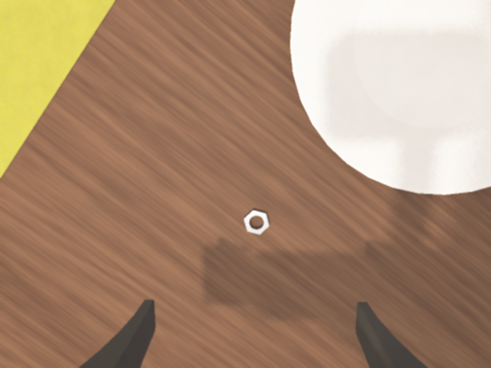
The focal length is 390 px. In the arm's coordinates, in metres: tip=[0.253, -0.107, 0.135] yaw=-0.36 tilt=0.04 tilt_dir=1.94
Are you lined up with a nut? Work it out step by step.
Nut: pixel (253, 227)
Going straight down, the gripper lands at: (260, 231)
Error right in the picture ≈ -0.005 m
Error up in the picture ≈ 0.001 m
Picture right, in the arm's axes = (cos(yaw), sin(yaw)) = (cos(-0.36), sin(-0.36)) = (0.936, -0.352)
Picture up, in the arm's axes = (-sin(yaw), cos(yaw)) = (0.352, 0.936)
Move = error right × picture right + error up × picture up = -0.005 × (0.936, -0.352) + 0.001 × (0.352, 0.936) = (-0.004, 0.003) m
Goal = tip + move = (0.253, -0.107) + (-0.004, 0.003) = (0.249, -0.104) m
Length of the move = √((-0.004)² + 0.003²) = 0.005 m
Lined up (within 0.02 m)? 0.005 < 0.02, so yes
